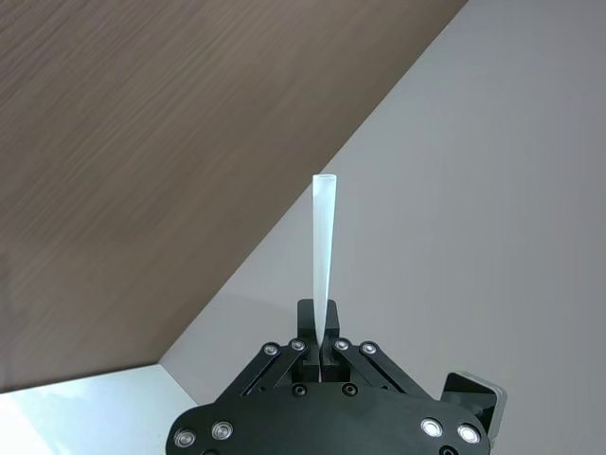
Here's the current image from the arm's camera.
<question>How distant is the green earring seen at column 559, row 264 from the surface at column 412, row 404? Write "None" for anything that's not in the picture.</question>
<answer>None</answer>
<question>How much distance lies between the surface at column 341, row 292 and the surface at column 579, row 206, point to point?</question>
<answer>43.4 centimetres</answer>
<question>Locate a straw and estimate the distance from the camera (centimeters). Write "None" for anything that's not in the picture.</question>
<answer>column 322, row 250, 15.1 centimetres</answer>
